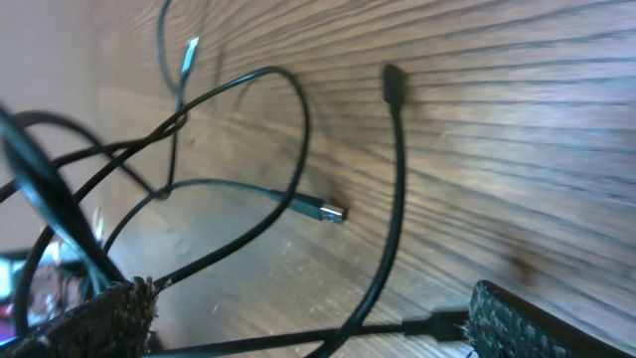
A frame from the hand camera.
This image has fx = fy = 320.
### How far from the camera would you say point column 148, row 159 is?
0.473 meters

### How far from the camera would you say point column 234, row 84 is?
0.275 meters

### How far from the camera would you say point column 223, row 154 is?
0.303 meters

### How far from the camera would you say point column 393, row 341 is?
0.176 meters

